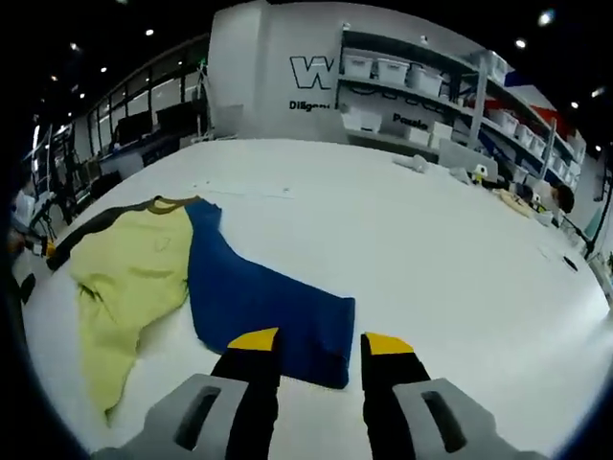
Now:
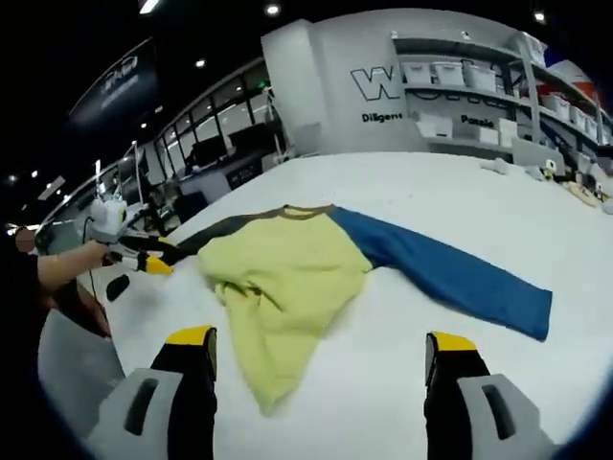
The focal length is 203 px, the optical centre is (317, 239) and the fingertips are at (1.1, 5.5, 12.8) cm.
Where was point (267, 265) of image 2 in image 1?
[115, 268]
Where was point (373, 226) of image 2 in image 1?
[216, 224]
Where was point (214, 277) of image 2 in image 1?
[75, 279]
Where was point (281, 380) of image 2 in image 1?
[106, 396]
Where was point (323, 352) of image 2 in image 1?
[136, 371]
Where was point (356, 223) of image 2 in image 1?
[204, 219]
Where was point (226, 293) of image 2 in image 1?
[82, 297]
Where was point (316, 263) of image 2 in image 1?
[155, 267]
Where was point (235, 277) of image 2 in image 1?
[86, 280]
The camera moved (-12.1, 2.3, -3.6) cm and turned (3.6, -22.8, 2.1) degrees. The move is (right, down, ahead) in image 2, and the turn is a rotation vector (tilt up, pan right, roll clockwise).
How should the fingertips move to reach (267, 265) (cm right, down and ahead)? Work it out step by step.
In image 1: (115, 268)
Lens distortion: too large to triangulate
Depth ≈ 30.6 cm
Right of the camera ≈ -7.7 cm
Down from the camera ≈ 4.1 cm
Offset = (right, down, depth) − fingertips = (-7.7, 4.1, 30.6) − (1.1, 5.5, 12.8) = (-8.8, -1.4, 17.8) cm
Is that point where the fingertips would close? no
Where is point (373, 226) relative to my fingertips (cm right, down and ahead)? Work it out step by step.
In image 1: (216, 224)
Lens distortion: too large to triangulate
Depth ≈ 34.9 cm
Right of the camera ≈ 9.9 cm
Down from the camera ≈ -2.3 cm
Offset = (right, down, depth) − fingertips = (9.9, -2.3, 34.9) − (1.1, 5.5, 12.8) = (8.8, -7.8, 22.1) cm
Is that point where the fingertips would close? no
